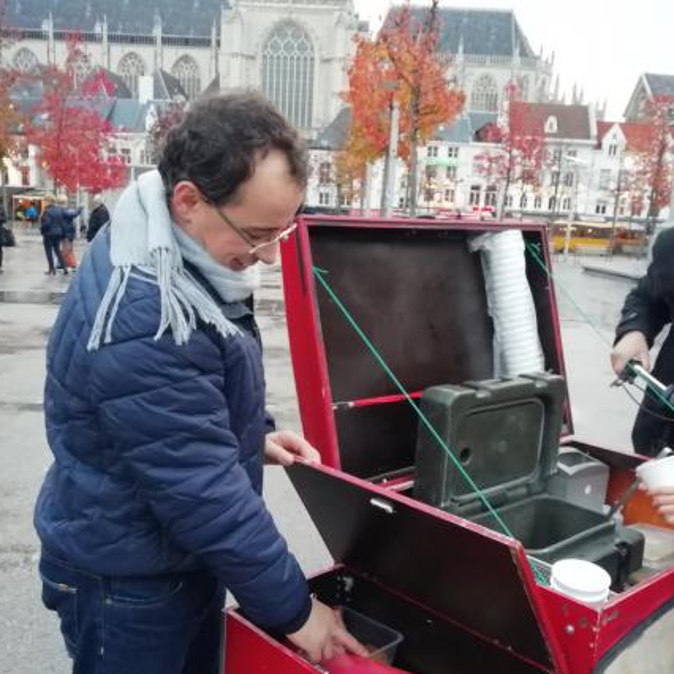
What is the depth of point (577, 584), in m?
1.455
